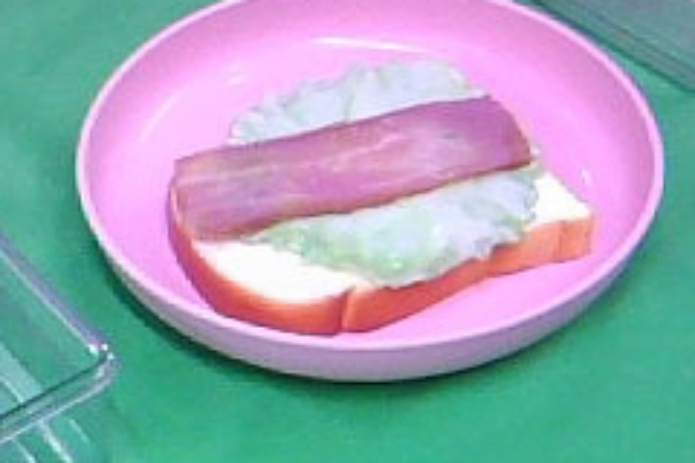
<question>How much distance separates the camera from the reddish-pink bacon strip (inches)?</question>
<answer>20.0 in.</answer>
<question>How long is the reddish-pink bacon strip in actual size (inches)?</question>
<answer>5.0 in.</answer>
